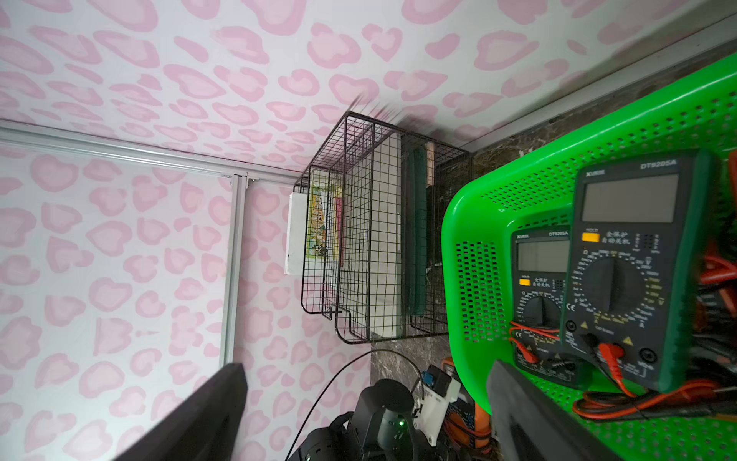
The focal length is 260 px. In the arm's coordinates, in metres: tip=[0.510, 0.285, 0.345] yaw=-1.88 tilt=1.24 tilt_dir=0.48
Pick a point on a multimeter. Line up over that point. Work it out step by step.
Multimeter: pixel (643, 200)
Going straight down, the gripper lands at: (650, 345)
Gap right in the image ≈ 0.018 m, after correcting for the viewing angle (in raw pixels, the point is left of the landing spot)
Gap up in the image ≈ 0.102 m
Image right, in the arm's axes = (cos(yaw), sin(yaw)) = (cos(-1.88), sin(-1.88)) = (-0.304, -0.953)
Image up, in the arm's axes = (-sin(yaw), cos(yaw)) = (0.953, -0.304)
Move = gap right × image right + gap up × image up = 0.018 × (-0.304, -0.953) + 0.102 × (0.953, -0.304) = (0.092, -0.048) m
New position = tip + move = (0.510, 0.285) + (0.092, -0.048) = (0.602, 0.237) m
Distance to move = √(0.092² + (-0.048)²) = 0.104 m
Already lined up (within 0.02 m)? 0.104 ≥ 0.02, so no
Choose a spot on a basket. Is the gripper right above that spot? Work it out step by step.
Basket: pixel (482, 216)
Going straight down, the gripper lands at: (650, 345)
Gap right in the image ≈ -0.153 m
Gap up in the image ≈ 0.144 m
Image right, in the arm's axes = (cos(yaw), sin(yaw)) = (cos(-1.88), sin(-1.88)) = (-0.304, -0.953)
Image up, in the arm's axes = (-sin(yaw), cos(yaw)) = (0.953, -0.304)
Move = gap right × image right + gap up × image up = -0.153 × (-0.304, -0.953) + 0.144 × (0.953, -0.304) = (0.184, 0.102) m
New position = tip + move = (0.510, 0.285) + (0.184, 0.102) = (0.694, 0.387) m
Distance to move = √(0.184² + 0.102²) = 0.210 m
Lined up (within 0.02 m)? 0.210 ≥ 0.02, so no
